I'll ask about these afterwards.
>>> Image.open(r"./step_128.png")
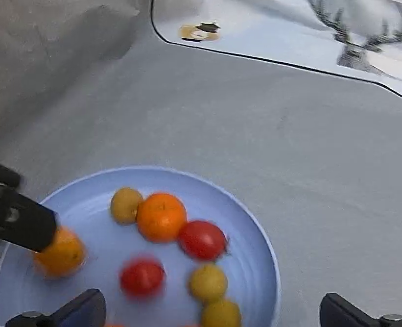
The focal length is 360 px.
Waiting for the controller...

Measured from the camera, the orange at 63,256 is 231 millimetres away.
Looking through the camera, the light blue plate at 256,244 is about 252 millimetres away.
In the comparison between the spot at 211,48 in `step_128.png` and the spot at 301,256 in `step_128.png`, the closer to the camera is the spot at 301,256 in `step_128.png`.
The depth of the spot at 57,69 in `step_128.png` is 358 millimetres.
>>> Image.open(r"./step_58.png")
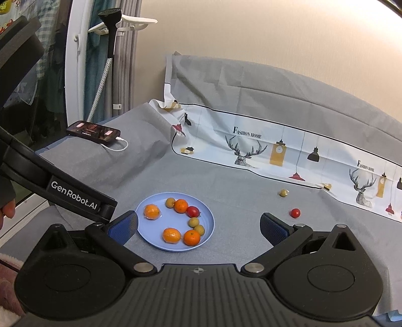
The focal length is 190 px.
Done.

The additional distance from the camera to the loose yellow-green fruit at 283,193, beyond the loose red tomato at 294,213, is 78 millimetres.
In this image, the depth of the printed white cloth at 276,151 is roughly 769 millimetres.
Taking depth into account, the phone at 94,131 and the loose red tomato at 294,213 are 638 millimetres apart.
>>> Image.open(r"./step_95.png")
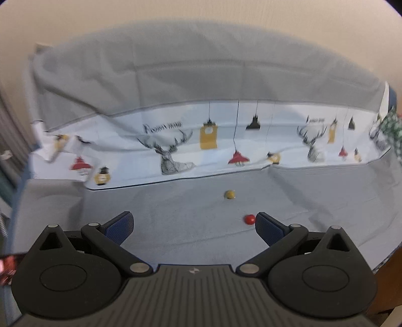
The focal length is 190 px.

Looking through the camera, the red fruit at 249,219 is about 522 millimetres away.
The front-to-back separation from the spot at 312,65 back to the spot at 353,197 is 84 millimetres.
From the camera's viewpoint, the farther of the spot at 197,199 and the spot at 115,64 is the spot at 197,199.
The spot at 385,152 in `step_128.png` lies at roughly 354 millimetres from the camera.
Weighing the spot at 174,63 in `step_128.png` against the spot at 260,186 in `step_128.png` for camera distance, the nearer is the spot at 260,186 in `step_128.png`.
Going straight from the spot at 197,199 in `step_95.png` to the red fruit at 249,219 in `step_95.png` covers 171 millimetres.
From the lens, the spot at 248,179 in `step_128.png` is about 327 millimetres away.
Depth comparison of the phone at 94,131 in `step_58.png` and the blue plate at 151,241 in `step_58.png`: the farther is the phone.
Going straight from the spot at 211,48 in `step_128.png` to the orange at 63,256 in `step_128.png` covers 367 millimetres.
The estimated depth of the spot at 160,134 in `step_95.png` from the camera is 606 millimetres.
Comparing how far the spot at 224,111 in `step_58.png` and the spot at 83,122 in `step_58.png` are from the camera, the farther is the spot at 224,111 in `step_58.png`.
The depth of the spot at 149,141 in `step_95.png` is 616 millimetres.
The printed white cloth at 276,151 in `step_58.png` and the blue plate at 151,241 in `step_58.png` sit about 631 millimetres from each other.
